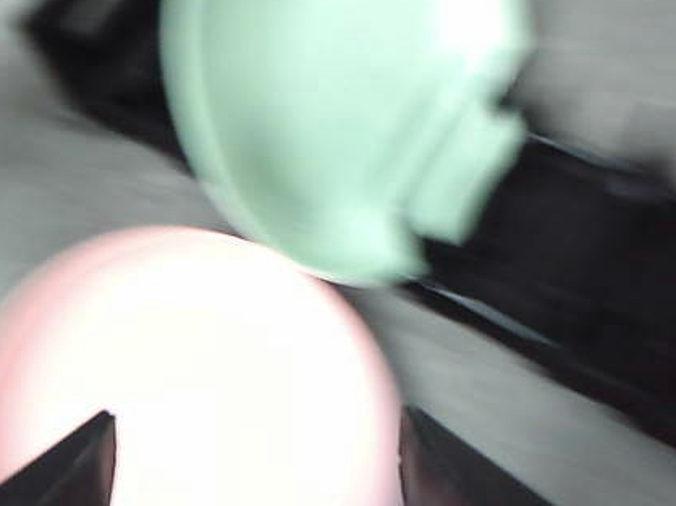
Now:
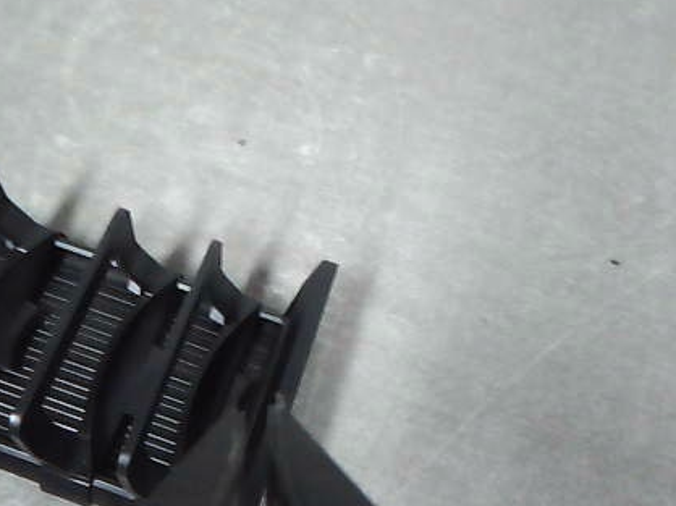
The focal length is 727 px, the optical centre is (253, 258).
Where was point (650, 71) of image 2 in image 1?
out of view
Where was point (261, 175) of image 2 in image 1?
out of view
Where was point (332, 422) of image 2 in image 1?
out of view
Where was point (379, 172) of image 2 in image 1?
out of view
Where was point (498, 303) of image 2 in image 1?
out of view
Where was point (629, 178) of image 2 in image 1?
out of view
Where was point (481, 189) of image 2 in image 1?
out of view
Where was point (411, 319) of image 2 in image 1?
out of view
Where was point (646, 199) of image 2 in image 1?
out of view
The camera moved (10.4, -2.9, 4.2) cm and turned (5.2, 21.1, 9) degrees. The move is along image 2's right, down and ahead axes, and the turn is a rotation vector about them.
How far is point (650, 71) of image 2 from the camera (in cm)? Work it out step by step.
Match in image 1: out of view, so can't triangulate
Depth by eye: about 48.8 cm
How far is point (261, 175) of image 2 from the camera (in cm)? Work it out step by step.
Match in image 1: out of view, so can't triangulate
Depth by eye: about 42.2 cm
